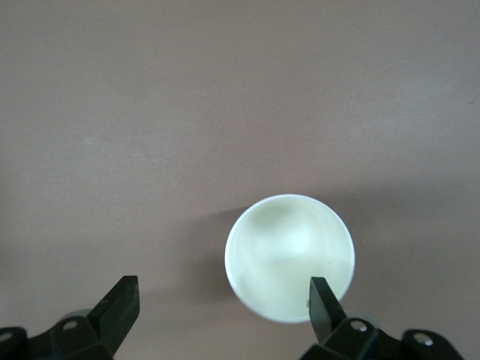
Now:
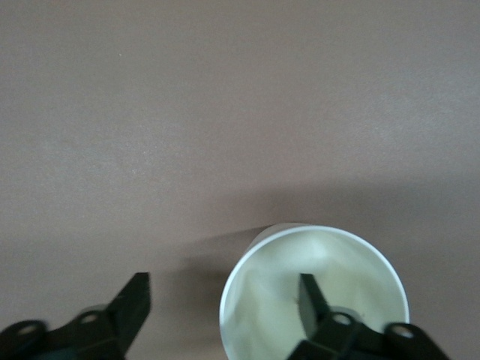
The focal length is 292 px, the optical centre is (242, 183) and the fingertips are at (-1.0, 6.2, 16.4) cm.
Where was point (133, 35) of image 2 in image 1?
[156, 53]
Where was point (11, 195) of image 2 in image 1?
[61, 180]
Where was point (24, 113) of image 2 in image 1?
[70, 115]
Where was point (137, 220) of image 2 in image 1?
[159, 199]
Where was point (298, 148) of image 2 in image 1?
[287, 143]
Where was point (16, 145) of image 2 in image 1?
[65, 141]
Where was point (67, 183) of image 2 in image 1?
[104, 170]
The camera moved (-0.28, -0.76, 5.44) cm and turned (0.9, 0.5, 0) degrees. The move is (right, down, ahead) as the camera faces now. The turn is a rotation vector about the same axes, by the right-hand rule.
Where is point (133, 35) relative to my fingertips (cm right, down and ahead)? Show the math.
Same point in image 1: (156, 53)
Lens distortion: small
Without the rotation = (156, 53) rotated by (-0.9, -0.5, 0) degrees = (154, 58)
Shift in y = 58 - 35 = 23 px
Pixels from centre = 58 - 183 = -125 px
Depth = (focal length * move down - pixels from centre * move ahead) / shift = (292 * (-0.76) - (-125) * 5.44) / 23 = (-221.92 - (-680)) / 23 = 458.08 / 23 = 19.9 cm
Right of the camera = (x - centre x) * depth / focal length = (133 - 242) * 19.9 / 292 = -7.4 cm
Down from the camera = (y - centre y) * depth / focal length = (35 - 183) * 19.9 / 292 = -10.1 cm
Offset = (right, down, depth) - fingertips = (-7.4, -10.1, 19.9) - (-1.0, 6.2, 16.4) = (-6.4, -16.3, 3.5) cm
Between the fingers? no
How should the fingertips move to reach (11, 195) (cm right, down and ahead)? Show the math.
Same point in image 1: (61, 180)
Lens distortion: small
Without the rotation = (61, 180) rotated by (-0.9, -0.5, 0) degrees = (57, 185)
Shift in x = 57 - 11 = 46 px
Pixels from centre = 57 - 242 = -185 px
Depth = (focal length * move right - pixels from centre * move ahead) / shift = (292 * (-0.28) - (-185) * 5.44) / 46 = (-81.76 - (-1006.4)) / 46 = 924.64 / 46 = 20.1 cm
Right of the camera ≈ -16.1 cm
Down from the camera ≈ 0.8 cm
Offset = (right, down, depth) - fingertips = (-16.1, 0.8, 20.1) - (-1.0, 6.2, 16.4) = (-15.1, -5.4, 3.7) cm
Between the fingers? no
